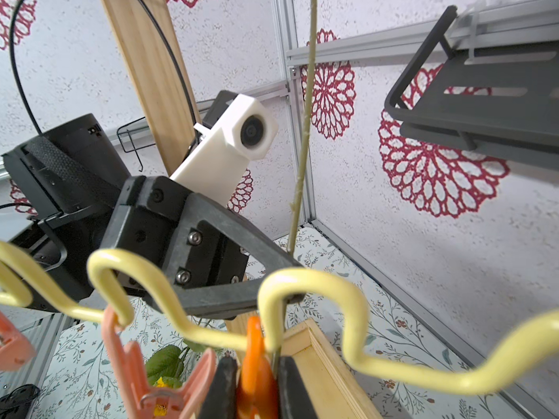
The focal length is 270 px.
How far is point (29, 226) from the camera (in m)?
0.242
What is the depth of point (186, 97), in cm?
24.0
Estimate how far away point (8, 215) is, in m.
0.254
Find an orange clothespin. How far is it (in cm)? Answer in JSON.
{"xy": [257, 384], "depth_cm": 7.9}
